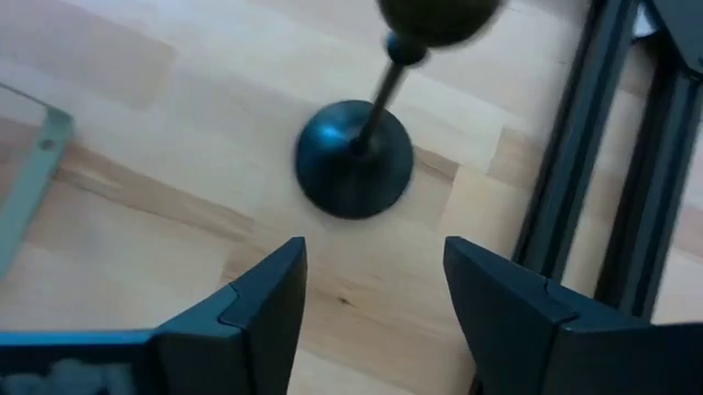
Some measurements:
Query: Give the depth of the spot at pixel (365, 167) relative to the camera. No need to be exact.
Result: 19 cm
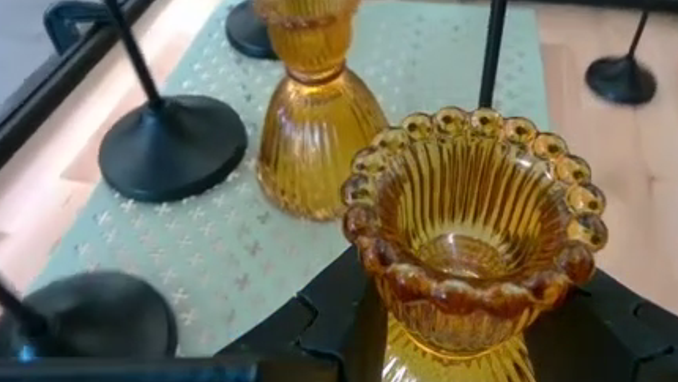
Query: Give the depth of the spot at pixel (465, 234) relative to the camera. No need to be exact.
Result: 10 cm
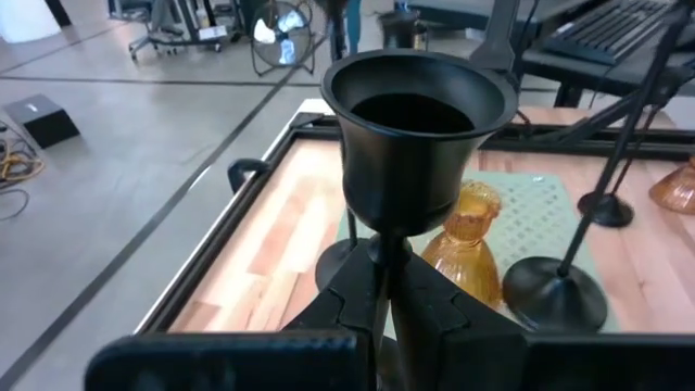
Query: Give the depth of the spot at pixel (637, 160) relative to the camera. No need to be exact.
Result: 59 cm
